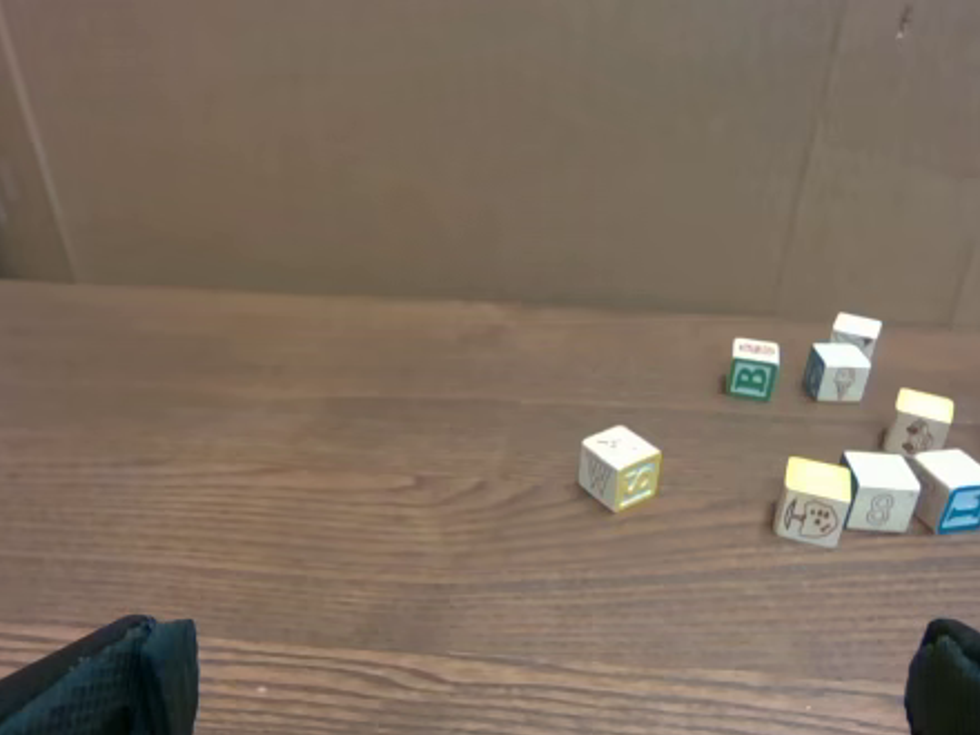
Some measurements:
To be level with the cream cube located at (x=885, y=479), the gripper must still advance 24 cm.
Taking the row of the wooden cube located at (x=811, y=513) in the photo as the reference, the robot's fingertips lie below it.
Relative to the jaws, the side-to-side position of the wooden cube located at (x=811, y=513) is 14 cm to the right.
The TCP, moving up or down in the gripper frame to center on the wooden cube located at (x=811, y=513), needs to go 13 cm down.
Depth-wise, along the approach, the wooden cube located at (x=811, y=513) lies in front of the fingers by 23 cm.
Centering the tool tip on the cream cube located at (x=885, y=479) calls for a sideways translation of 18 cm to the right.
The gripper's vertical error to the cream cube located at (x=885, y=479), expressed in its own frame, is 12 cm down.
